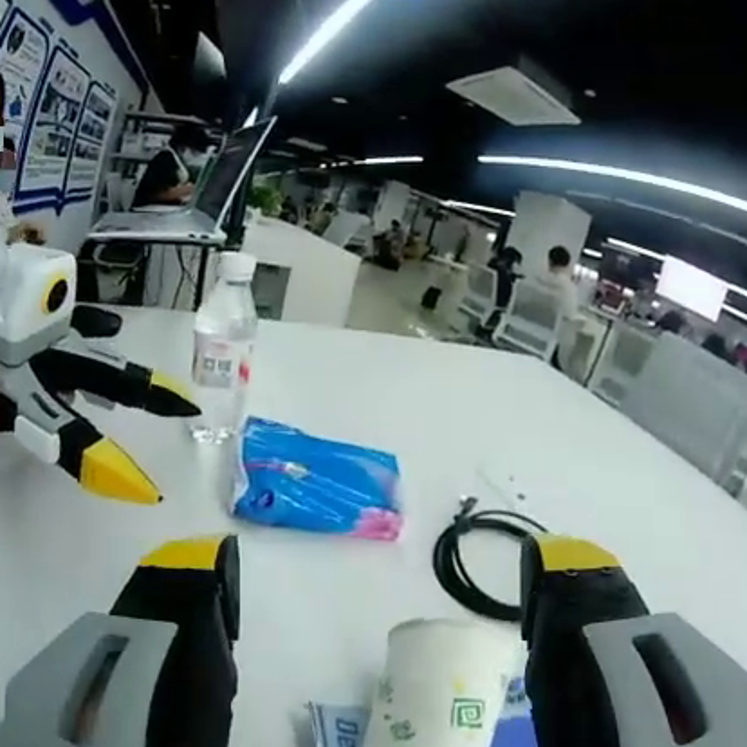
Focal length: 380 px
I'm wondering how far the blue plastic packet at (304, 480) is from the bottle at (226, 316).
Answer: 5.8 inches
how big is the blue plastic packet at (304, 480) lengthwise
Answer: 5.1 inches
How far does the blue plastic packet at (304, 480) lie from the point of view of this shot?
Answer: 11.1 inches
